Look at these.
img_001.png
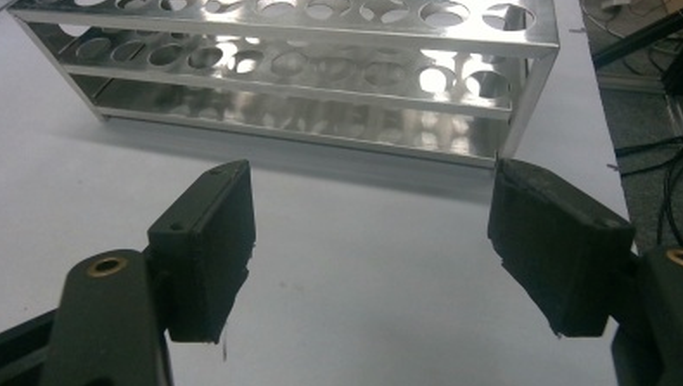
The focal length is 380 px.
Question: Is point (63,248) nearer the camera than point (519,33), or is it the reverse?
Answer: point (519,33)

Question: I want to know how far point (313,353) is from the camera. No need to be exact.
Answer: 15 centimetres

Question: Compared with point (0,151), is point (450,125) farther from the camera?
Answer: no

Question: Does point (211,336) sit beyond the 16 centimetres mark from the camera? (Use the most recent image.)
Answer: no

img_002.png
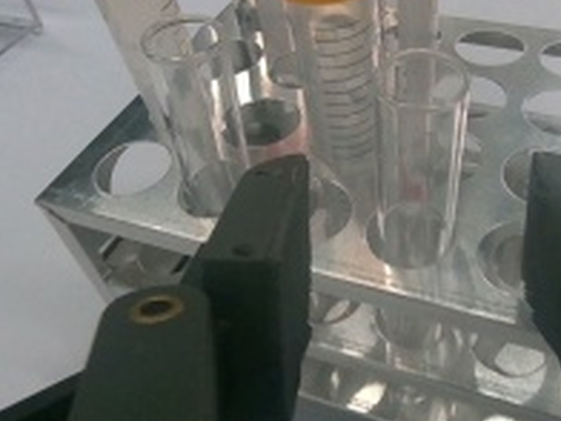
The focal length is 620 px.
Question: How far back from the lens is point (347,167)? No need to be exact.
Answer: 13 centimetres

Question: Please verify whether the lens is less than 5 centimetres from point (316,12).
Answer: no

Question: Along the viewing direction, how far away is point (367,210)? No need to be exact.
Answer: 13 centimetres

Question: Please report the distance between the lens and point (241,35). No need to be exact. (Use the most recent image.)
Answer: 19 centimetres

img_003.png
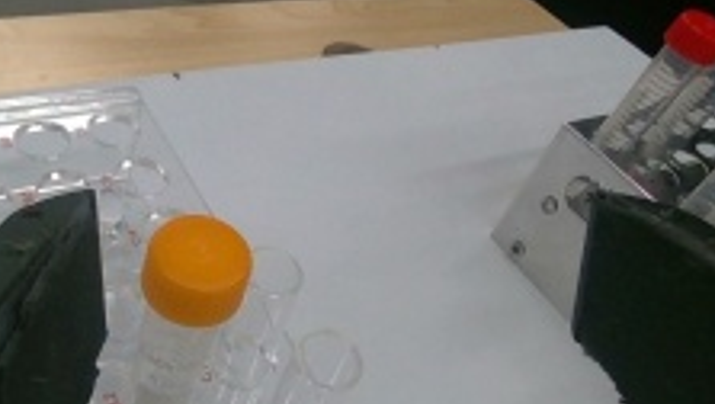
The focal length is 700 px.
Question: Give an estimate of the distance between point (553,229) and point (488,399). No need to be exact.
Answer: 9 centimetres

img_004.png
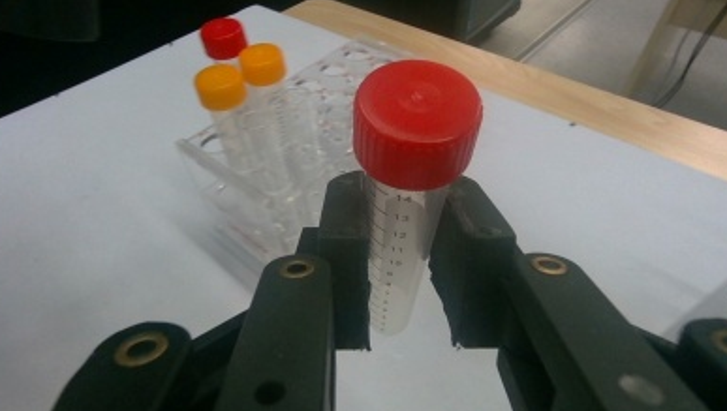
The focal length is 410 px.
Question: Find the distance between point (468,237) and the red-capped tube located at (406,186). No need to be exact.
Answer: 2 centimetres

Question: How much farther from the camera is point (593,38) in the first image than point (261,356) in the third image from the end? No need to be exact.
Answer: 127 centimetres

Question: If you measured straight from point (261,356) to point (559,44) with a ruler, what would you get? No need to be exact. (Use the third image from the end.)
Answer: 13 centimetres

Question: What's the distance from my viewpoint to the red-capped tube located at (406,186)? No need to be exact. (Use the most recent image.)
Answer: 6 centimetres

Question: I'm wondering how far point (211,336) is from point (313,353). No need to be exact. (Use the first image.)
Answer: 8 centimetres

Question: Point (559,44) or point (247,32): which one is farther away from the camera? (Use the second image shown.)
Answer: point (247,32)

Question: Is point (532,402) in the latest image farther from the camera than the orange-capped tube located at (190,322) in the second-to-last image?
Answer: no

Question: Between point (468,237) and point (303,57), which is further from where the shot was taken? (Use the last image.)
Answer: point (303,57)

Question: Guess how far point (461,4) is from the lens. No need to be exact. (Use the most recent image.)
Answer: 139 centimetres

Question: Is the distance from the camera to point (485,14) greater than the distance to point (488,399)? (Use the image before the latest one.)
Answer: yes

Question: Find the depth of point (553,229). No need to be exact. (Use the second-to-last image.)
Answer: 33 centimetres

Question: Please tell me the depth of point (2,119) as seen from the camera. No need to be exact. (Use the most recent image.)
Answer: 36 centimetres

